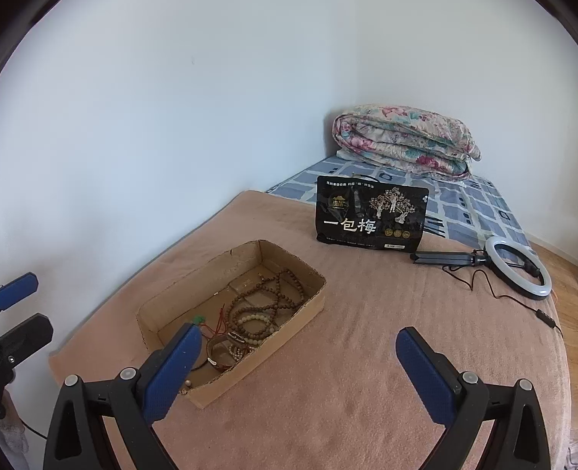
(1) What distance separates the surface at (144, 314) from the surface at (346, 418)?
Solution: 32.1 cm
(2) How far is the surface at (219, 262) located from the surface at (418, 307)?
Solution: Roughly 35.6 cm.
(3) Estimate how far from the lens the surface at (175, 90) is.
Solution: Looks like 41.8 cm.
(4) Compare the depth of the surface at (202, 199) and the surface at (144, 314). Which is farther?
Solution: The surface at (202, 199) lies farther out.
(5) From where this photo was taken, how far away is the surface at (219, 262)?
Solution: Roughly 39.1 cm from the viewpoint.
